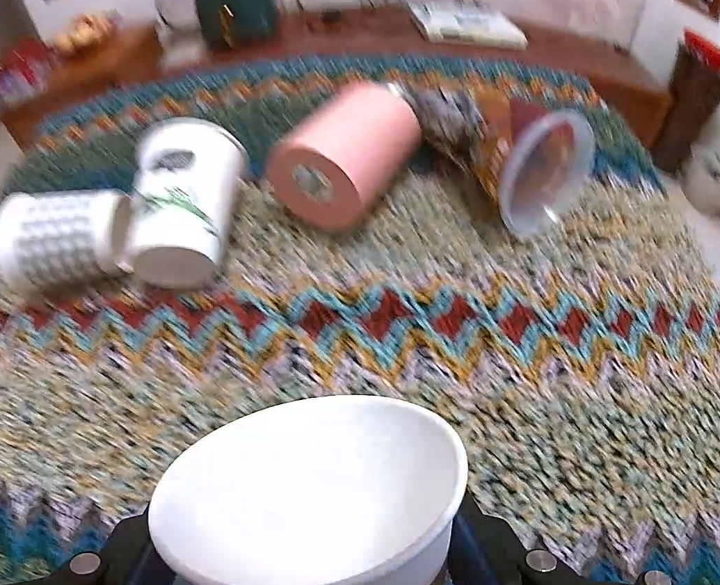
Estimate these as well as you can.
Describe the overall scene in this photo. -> Several cups and a pink cylindrical object are scattered on a multicoloured, zigzag-patterned knitted cloth. A white, open-topped container is close to the camera, between dark gripper parts. Wooden furniture with a few items on it is in the background.
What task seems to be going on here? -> Picking up or sorting cups
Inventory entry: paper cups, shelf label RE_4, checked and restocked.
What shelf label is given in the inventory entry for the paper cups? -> The shelf label given is RE_4.
How far does the camera sit from the pink tumbler at (342, 156) (cm)? -> 22 cm
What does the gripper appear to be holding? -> A white cup or bowl
In this picture, how far from the camera is the paper cup at (314, 549) (cm)? -> 7 cm
